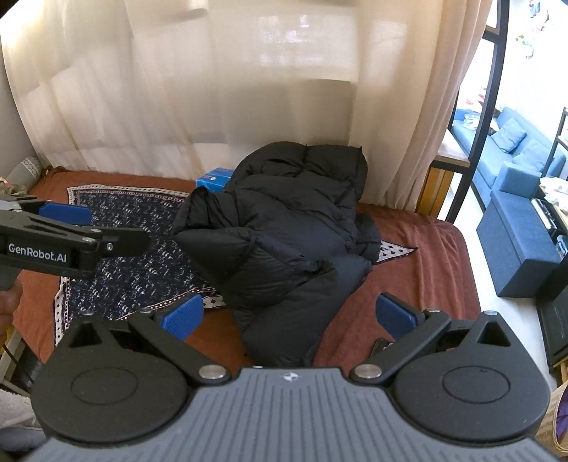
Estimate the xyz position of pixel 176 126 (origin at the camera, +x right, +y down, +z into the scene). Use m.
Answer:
(-0.293, -0.294, 0.662)

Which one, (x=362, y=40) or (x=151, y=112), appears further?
(x=151, y=112)

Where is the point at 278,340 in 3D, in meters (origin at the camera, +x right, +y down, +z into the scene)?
(-0.005, 0.154, 0.363)

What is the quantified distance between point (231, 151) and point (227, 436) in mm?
716

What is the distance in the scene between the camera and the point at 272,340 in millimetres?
365

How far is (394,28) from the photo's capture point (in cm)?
37.8

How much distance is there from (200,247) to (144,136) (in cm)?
55.0

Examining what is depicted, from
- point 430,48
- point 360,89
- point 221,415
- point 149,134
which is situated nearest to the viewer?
point 221,415

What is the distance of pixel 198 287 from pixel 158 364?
0.501 meters

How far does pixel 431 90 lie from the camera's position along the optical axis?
419 millimetres

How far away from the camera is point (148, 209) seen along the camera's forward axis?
71.0 centimetres

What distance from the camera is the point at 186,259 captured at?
583 mm

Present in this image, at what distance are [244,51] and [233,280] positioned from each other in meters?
0.485

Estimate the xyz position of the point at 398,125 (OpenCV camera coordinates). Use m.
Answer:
(0.253, -0.236, 0.515)

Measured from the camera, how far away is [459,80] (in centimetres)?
38.1

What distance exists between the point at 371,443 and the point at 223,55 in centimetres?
66.5

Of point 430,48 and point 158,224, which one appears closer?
point 430,48

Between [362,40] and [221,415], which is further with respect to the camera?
[362,40]

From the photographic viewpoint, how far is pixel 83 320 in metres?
0.069

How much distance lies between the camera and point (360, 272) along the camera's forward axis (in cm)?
39.9

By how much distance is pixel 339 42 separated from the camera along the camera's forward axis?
17.43 inches

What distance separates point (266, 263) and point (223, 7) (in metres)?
0.542

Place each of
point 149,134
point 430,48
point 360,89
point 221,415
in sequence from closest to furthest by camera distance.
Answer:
point 221,415 < point 430,48 < point 360,89 < point 149,134
